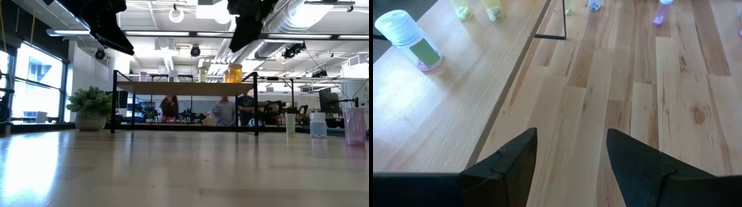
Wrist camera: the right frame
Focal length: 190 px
Q: How far are the pincers' tips from the pink bottle located at 408,40?
Options: 4.1 inches | 8.1 inches | 2.1 inches
A: 8.1 inches
